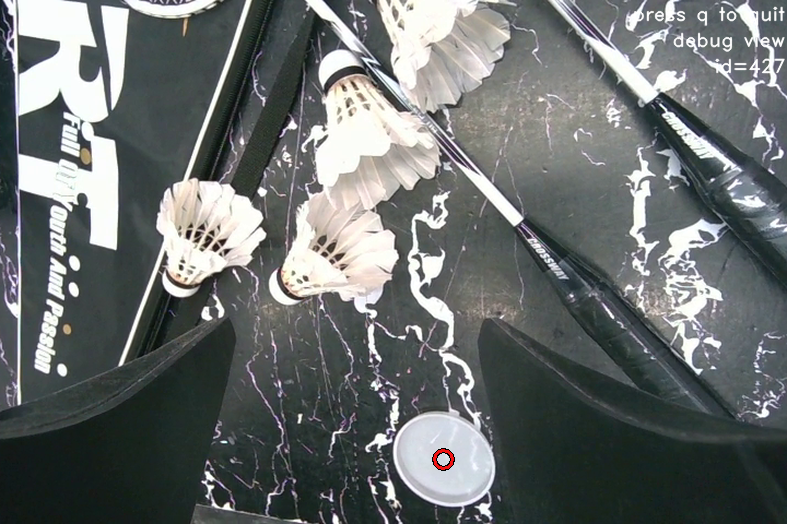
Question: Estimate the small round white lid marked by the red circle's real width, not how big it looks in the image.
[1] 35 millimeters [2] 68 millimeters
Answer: 2

